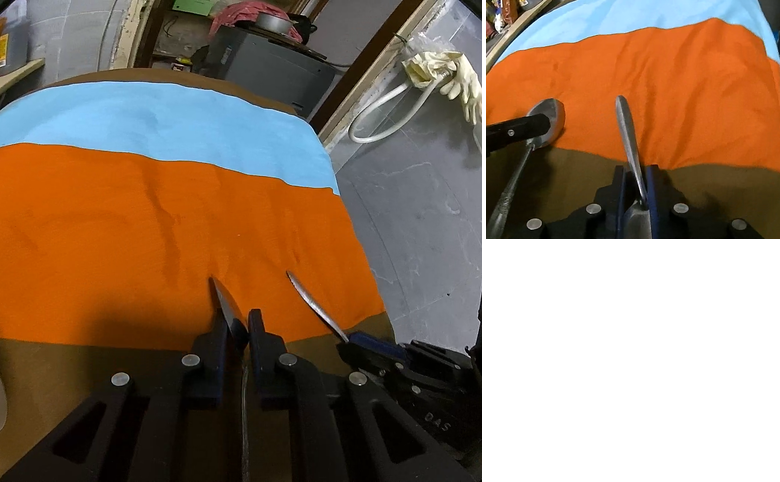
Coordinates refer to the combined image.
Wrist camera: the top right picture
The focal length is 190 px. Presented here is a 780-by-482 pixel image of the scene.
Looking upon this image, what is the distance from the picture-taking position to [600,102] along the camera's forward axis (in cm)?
17.6

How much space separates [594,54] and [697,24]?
0.125 metres

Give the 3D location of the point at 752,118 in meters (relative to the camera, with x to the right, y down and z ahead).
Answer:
(0.089, -0.001, 0.124)

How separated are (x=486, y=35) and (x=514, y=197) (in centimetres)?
85.7

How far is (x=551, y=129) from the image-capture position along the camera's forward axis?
0.527ft

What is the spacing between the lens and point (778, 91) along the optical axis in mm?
154

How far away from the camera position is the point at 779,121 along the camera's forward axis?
126mm

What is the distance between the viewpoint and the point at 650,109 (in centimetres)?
15.6

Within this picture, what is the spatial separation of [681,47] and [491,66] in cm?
54.6

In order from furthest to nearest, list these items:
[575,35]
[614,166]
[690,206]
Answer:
1. [575,35]
2. [614,166]
3. [690,206]

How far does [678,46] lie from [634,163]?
0.129 meters

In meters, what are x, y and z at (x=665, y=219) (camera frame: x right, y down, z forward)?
(0.014, 0.043, 0.075)

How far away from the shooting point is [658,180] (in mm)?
104

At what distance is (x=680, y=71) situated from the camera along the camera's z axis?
0.165 m

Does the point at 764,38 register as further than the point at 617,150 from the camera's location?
Yes

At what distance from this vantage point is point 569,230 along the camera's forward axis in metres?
0.065

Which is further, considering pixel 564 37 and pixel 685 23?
pixel 564 37
